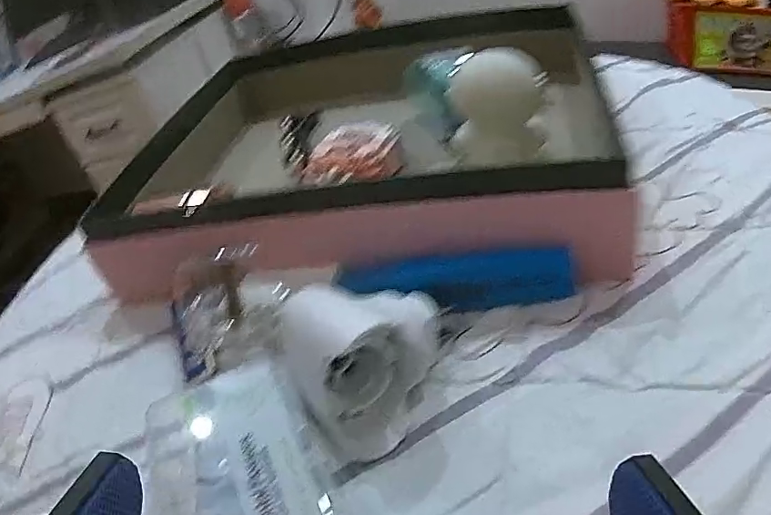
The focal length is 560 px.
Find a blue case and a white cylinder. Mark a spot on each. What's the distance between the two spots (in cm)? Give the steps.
Blue case: at (456, 274), depth ≈ 23.2 cm
White cylinder: at (360, 374), depth ≈ 20.6 cm
Gap across the image ≈ 5.5 cm
Depth gap = 23.2 - 20.6 = 2.6 cm
Total distance = √(gap across the image² + depth gap²) = √(5.5² + 2.6²) = 6.1 cm
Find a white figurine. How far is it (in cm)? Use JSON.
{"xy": [495, 104], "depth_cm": 26.4}
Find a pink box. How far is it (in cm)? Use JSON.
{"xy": [365, 232], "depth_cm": 24.2}
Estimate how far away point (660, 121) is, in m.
0.308
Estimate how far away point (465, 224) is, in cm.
22.8
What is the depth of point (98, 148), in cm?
121.0
